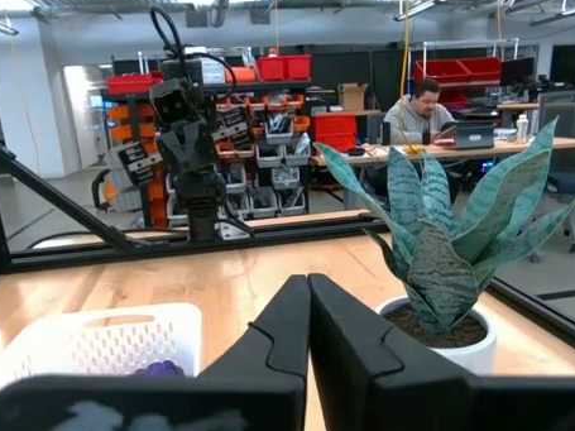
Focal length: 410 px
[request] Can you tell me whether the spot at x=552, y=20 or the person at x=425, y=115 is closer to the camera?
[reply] person at x=425, y=115
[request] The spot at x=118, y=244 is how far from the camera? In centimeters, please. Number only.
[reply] 68
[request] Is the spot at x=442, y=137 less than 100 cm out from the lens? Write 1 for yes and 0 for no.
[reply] 0
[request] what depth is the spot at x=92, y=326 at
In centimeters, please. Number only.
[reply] 35
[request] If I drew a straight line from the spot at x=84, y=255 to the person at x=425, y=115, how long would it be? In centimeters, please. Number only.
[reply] 243
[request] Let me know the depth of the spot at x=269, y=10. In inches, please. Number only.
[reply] 182
